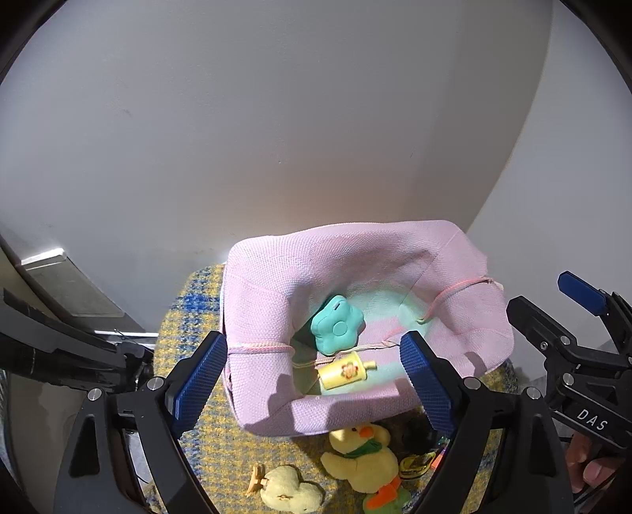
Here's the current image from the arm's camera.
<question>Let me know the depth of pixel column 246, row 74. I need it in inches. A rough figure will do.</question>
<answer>8</answer>
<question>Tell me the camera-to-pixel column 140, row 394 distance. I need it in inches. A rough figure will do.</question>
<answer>2</answer>
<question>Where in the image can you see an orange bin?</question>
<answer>not in this picture</answer>
